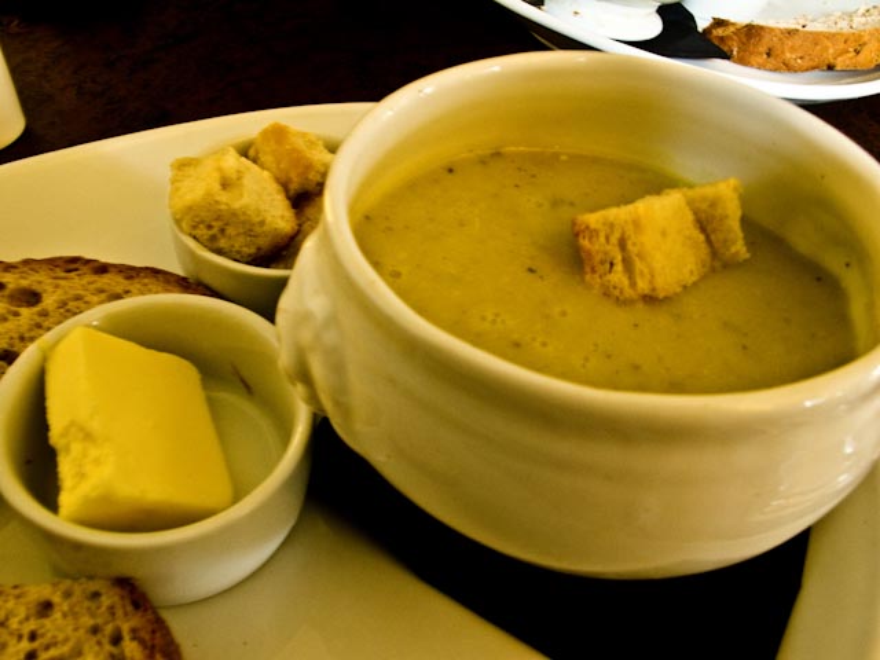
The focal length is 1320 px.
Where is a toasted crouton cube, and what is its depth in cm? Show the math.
Position in the image: (642, 248)
Edges: (579, 249), (707, 245)
Size in the image = sqrt((707 - 579)^2 + (249 - 245)^2) = 128 px
Actual size: about 2.6 cm
Depth = focal length * actual size / size in the image = 1320 * 2.6 / 128 = 26.8 cm
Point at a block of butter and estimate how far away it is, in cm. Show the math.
Position in the image: (131, 436)
Edges: (68, 334), (186, 523)
Size in the image = sqrt((186 - 68)^2 + (523 - 334)^2) = 223 px
Actual size: about 5.0 cm
Depth = focal length * actual size / size in the image = 1320 * 5.0 / 223 = 29.6 cm
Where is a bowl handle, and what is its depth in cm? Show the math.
Position in the image: (311, 332)
Edges: (305, 241), (319, 413)
Size in the image = sqrt((319 - 305)^2 + (413 - 241)^2) = 173 px
Actual size: about 3.3 cm
Depth = focal length * actual size / size in the image = 1320 * 3.3 / 173 = 25.2 cm
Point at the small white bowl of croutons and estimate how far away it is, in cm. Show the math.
Position in the image: (248, 212)
Edges: (208, 285), (293, 128)
Size in the image = sqrt((293 - 208)^2 + (285 - 128)^2) = 179 px
Actual size: about 5.0 cm
Depth = focal length * actual size / size in the image = 1320 * 5.0 / 179 = 36.9 cm
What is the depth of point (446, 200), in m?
0.289
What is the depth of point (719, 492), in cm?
22.5
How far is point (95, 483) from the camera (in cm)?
28.3
